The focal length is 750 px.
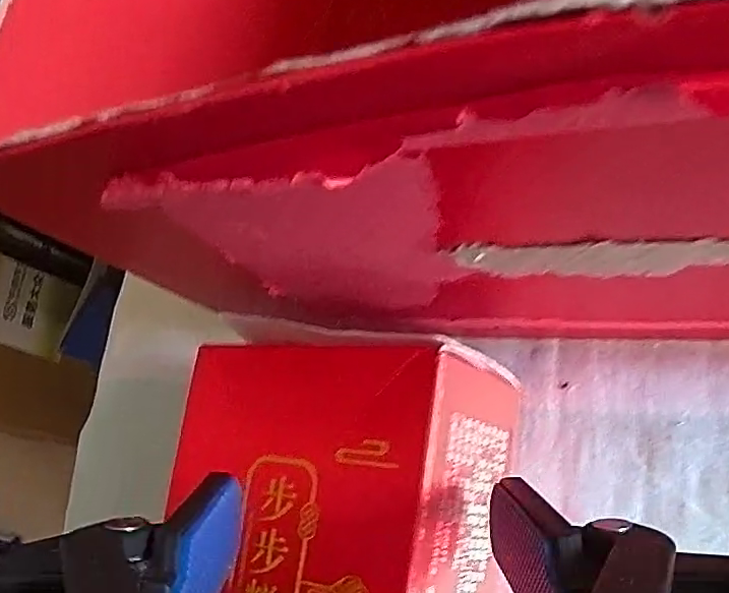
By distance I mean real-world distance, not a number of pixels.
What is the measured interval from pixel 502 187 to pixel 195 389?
0.123 m

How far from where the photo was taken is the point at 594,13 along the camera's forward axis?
74 millimetres

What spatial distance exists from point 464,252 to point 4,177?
0.100m

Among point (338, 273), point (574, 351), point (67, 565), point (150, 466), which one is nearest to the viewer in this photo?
point (67, 565)

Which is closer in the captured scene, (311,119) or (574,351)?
(311,119)

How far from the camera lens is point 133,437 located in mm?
287

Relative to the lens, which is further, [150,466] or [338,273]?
[150,466]

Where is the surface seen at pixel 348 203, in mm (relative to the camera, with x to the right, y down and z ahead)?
(-3, -16, 130)

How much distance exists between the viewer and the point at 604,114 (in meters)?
0.087

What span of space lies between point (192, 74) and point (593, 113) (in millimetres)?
172

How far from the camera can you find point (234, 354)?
20.4 cm

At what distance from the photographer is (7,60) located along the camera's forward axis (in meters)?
0.173

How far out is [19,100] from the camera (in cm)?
17.7

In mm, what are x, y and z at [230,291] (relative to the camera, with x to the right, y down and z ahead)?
(-37, -1, 208)

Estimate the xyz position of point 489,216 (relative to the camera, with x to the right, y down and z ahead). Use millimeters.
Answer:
(21, -14, 127)

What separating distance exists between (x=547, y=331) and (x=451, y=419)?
4.1 centimetres

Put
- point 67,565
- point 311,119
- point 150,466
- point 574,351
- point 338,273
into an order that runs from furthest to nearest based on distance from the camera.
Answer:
point 150,466, point 574,351, point 338,273, point 311,119, point 67,565

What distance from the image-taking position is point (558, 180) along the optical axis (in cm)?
11.0

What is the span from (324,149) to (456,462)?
0.091 m

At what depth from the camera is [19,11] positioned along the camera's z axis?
17.5 centimetres

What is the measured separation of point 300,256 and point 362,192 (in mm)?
43

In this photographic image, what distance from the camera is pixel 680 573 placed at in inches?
3.37

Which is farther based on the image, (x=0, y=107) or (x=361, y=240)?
(x=0, y=107)
